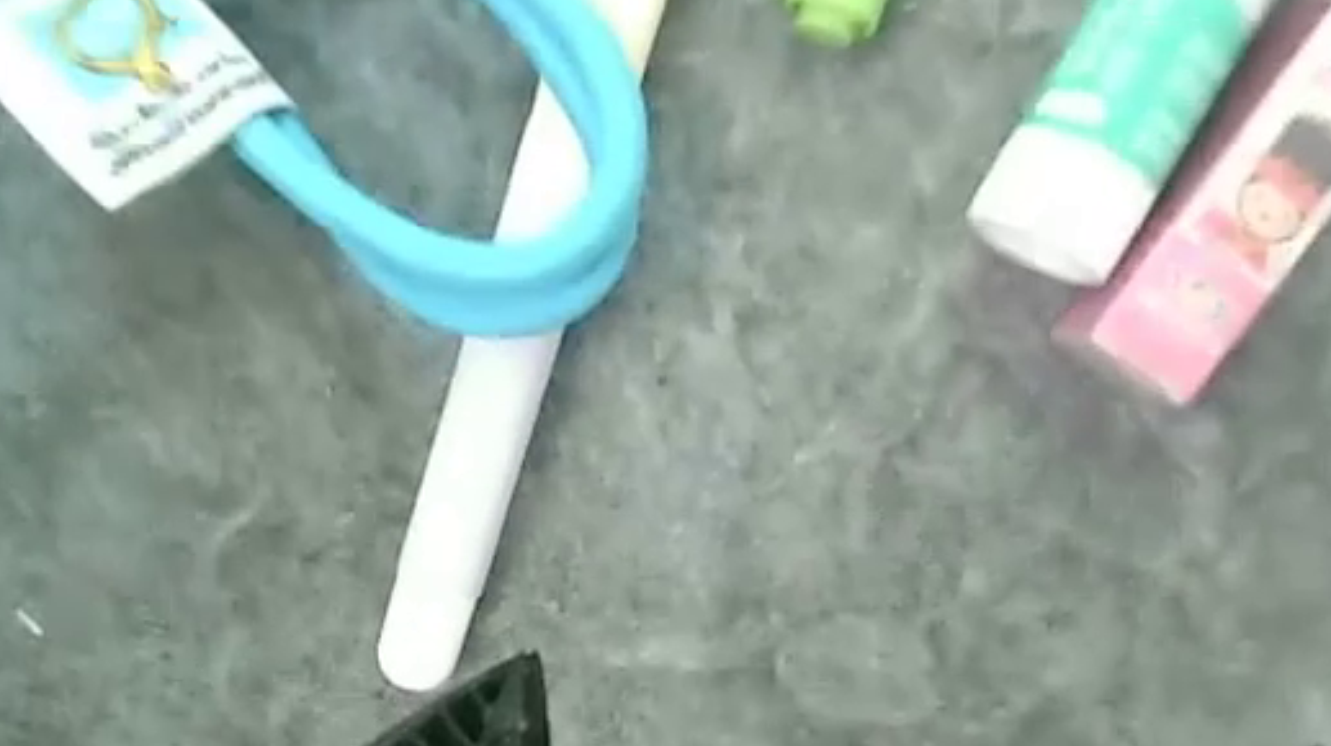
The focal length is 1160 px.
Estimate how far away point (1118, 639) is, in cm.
16.9
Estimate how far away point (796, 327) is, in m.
0.160
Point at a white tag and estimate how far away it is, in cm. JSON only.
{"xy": [111, 63], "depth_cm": 13.3}
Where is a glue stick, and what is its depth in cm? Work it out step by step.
Pixel: (1072, 186)
Endpoints: (1082, 26), (1210, 101)
Apparent span = sqrt((1210 - 1082)**2 + (101 - 26)**2) = 148 px
Physical span ~ 1.8 cm
Depth = focal length * physical span / apparent span = 1160 * 1.8 / 148 = 14.1 cm
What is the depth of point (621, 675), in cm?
16.9
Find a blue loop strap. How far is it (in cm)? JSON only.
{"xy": [464, 284], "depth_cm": 14.2}
